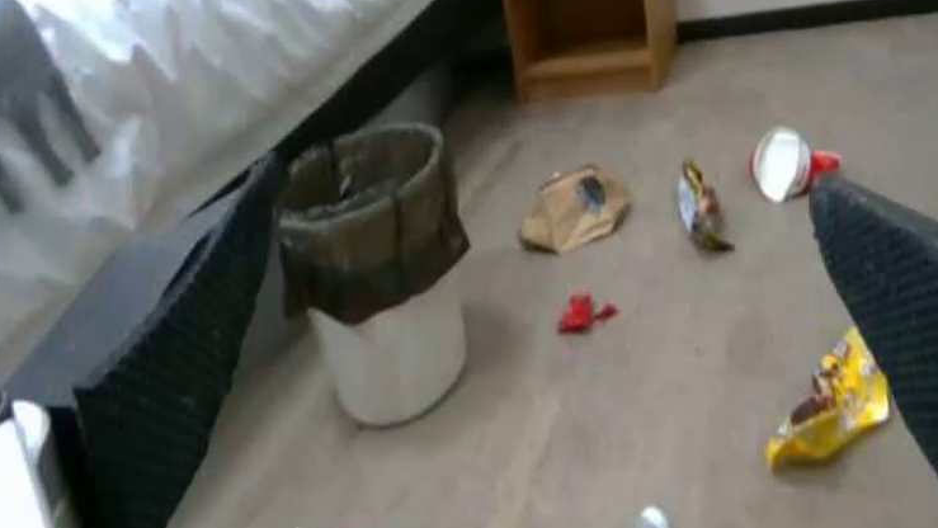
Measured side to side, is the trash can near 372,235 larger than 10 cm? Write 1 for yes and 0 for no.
1

